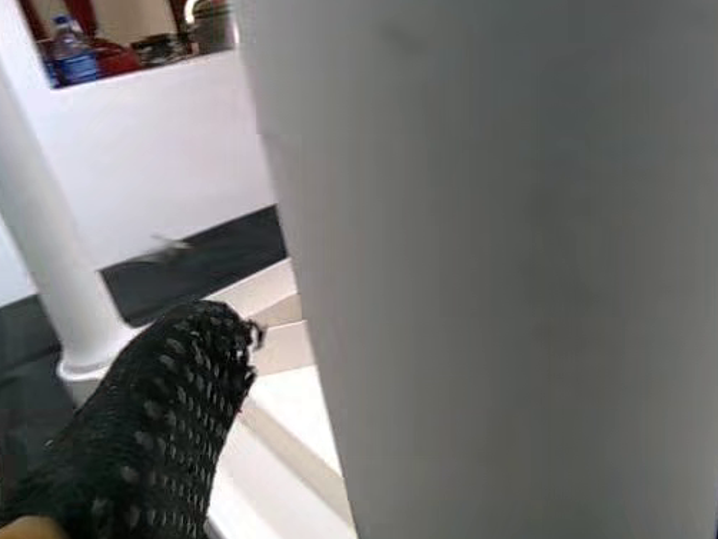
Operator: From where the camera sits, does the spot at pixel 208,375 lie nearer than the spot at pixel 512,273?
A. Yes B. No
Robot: B.
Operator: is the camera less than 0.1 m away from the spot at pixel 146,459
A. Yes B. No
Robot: A.
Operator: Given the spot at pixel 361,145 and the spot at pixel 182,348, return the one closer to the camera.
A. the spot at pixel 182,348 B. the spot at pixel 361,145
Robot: B.
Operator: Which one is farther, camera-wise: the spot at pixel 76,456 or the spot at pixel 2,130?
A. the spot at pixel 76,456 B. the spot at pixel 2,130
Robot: B.
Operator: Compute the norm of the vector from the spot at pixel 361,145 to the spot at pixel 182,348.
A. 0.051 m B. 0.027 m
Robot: A.
